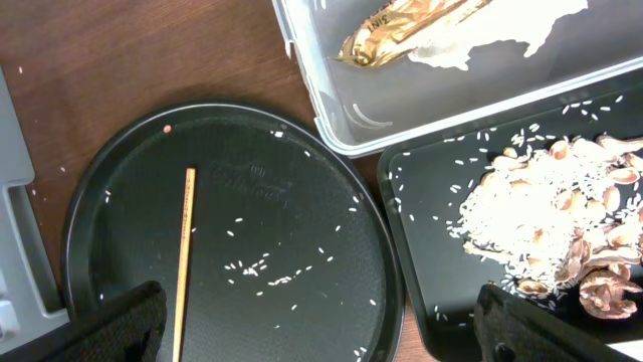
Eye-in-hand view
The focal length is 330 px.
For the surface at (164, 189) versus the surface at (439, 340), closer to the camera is the surface at (439, 340).
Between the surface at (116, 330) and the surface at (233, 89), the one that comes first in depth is the surface at (116, 330).
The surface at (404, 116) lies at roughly 28.8 cm from the camera.
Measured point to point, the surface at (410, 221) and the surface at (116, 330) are 25.5 cm apart.
